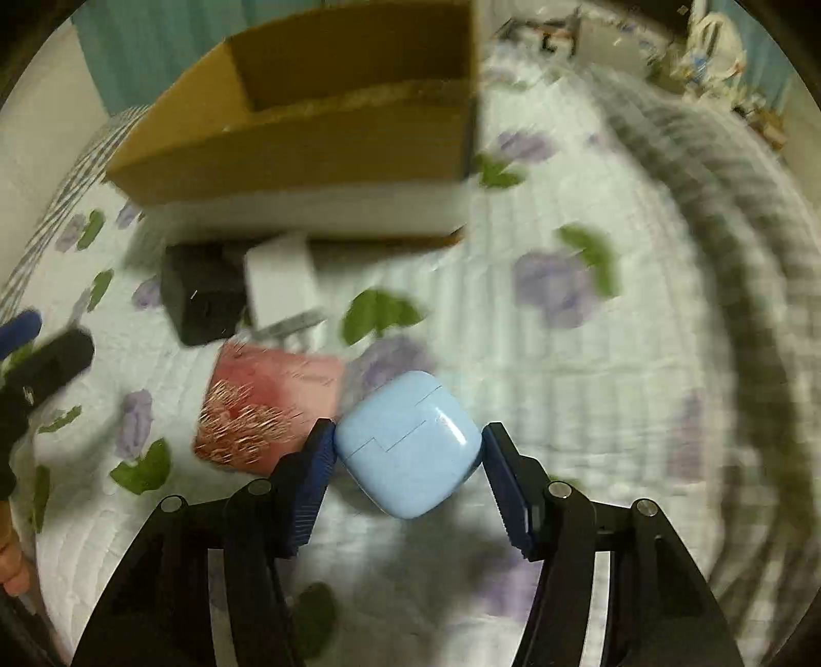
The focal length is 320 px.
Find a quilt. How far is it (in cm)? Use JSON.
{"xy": [590, 411], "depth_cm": 12.2}
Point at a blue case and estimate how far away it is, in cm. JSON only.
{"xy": [411, 444], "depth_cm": 9.9}
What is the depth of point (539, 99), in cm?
21.9
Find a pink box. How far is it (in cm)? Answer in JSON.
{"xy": [267, 411], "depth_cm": 14.1}
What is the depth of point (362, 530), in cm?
12.2
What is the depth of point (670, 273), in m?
0.133
